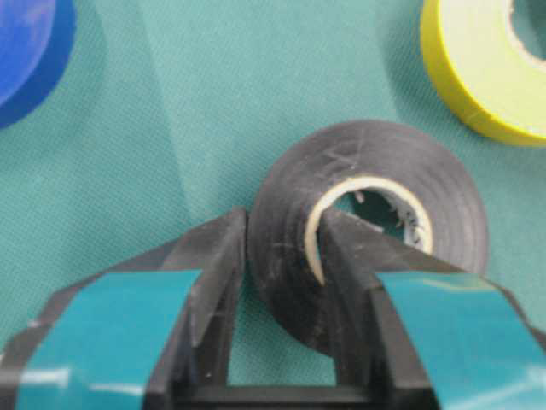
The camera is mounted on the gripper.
farther target (point (217, 360), the black tape roll seen at (376, 213))	black tape roll seen at (376, 213)
camera-to-yellow roll seen at (481, 64) distance (inches)	6.4
distance from camera to point (484, 92) (inches)	6.3
est. distance the yellow roll seen at (481, 64) to the black tape roll seen at (376, 213) (inches)	2.1
lens-to-point (20, 105) distance (inches)	6.5
